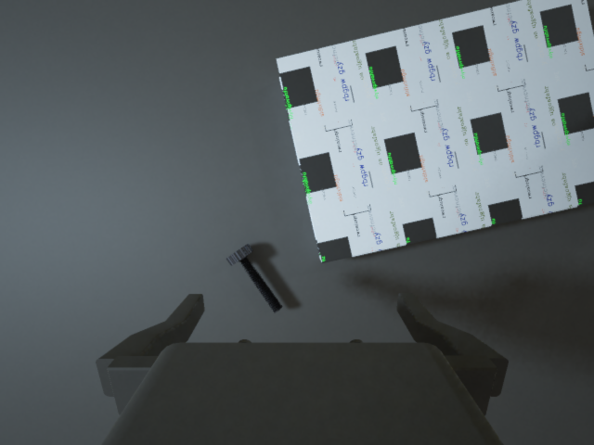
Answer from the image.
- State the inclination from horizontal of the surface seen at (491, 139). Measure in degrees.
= 0
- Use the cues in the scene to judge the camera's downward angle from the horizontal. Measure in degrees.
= 88
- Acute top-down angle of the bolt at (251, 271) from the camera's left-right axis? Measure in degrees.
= 55
